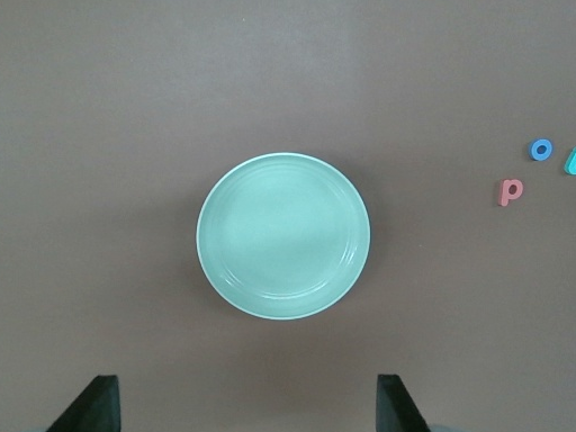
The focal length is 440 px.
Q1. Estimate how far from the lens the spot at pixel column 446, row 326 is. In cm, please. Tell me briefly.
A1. It's 56.5 cm away.

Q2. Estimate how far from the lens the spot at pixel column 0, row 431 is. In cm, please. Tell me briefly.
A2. It's 55.6 cm away.

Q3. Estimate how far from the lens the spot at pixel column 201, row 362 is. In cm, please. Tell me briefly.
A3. It's 55.4 cm away.

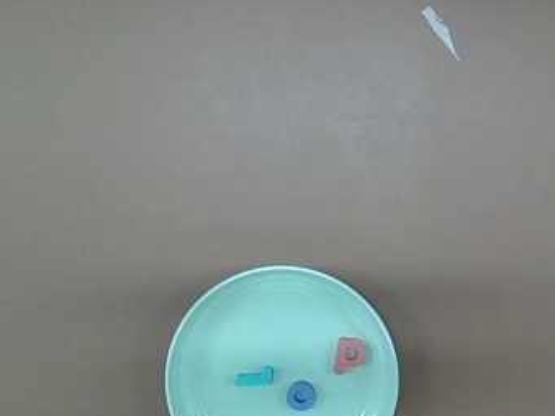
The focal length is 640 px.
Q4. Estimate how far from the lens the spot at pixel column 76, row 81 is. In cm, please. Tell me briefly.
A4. It's 57.2 cm away.

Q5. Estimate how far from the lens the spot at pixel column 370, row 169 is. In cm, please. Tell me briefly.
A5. It's 55.2 cm away.

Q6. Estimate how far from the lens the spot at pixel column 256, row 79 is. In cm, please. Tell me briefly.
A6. It's 55.8 cm away.

